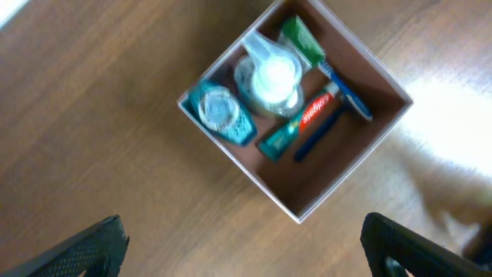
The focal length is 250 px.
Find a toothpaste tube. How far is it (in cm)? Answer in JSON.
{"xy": [274, 145], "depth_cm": 35.6}
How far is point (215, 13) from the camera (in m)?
0.360
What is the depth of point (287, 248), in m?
0.374
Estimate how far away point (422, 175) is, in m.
0.376
